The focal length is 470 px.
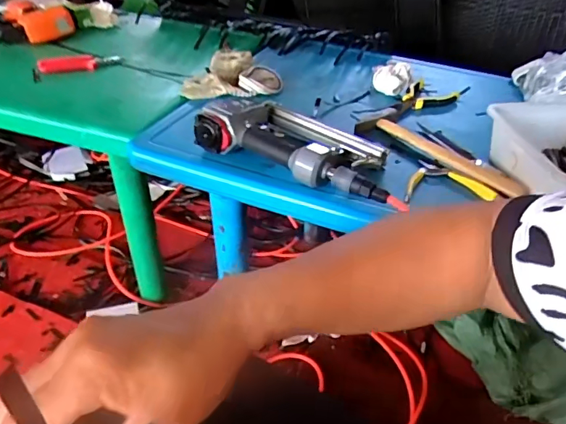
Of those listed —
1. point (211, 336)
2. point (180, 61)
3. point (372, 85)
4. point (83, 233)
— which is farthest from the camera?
point (83, 233)

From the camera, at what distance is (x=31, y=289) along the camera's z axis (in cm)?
112.5

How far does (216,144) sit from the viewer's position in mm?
654

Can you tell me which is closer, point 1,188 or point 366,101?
point 366,101

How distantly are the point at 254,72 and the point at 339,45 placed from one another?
27.3cm

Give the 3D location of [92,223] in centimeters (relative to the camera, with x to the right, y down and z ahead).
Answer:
(-53.3, 3.2, 133.3)

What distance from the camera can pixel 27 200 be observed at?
4.659ft

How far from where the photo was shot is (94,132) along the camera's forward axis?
29.46 inches

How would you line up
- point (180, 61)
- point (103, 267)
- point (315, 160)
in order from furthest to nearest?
point (103, 267) > point (180, 61) > point (315, 160)

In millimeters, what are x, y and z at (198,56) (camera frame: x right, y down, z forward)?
(-196, -361, 1092)

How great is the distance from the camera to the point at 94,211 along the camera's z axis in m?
1.339

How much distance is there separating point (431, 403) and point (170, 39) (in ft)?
3.297

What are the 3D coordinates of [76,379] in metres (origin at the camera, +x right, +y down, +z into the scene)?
(-0.084, 0.069, 0.195)

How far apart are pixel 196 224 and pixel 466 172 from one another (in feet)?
2.812

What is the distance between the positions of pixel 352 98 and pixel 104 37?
62.7 cm

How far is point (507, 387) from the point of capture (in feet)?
2.952

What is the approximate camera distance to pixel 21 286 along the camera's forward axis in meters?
1.124

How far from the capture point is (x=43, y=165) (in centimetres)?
154.5

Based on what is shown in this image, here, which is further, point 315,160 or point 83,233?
point 83,233

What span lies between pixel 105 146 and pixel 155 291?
0.421m

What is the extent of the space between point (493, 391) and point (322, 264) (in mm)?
803

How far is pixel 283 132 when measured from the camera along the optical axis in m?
0.695

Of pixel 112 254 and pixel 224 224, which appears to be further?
pixel 112 254
